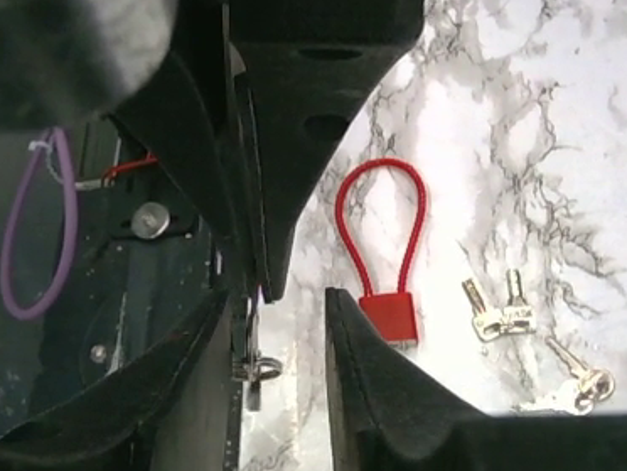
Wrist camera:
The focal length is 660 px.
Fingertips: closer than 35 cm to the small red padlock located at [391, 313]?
yes

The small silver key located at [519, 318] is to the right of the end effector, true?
yes

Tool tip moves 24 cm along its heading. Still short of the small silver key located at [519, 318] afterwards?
no

